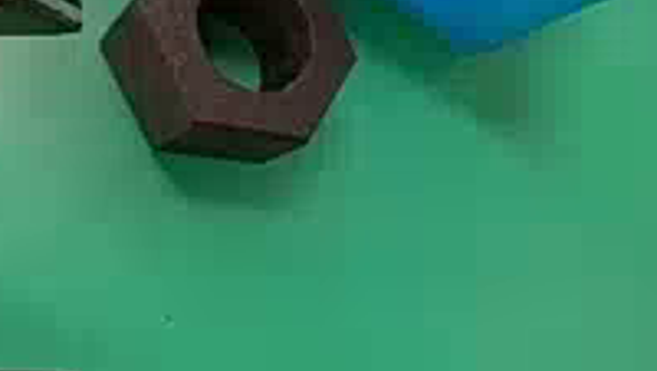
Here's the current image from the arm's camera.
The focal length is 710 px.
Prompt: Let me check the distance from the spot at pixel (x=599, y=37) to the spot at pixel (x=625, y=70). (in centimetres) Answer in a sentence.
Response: I get 3.2 cm.

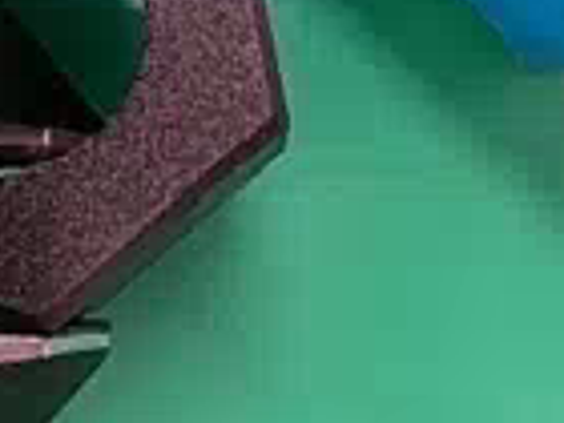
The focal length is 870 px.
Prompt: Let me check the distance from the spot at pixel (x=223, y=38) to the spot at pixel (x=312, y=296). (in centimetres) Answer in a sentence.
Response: I get 10.0 cm.

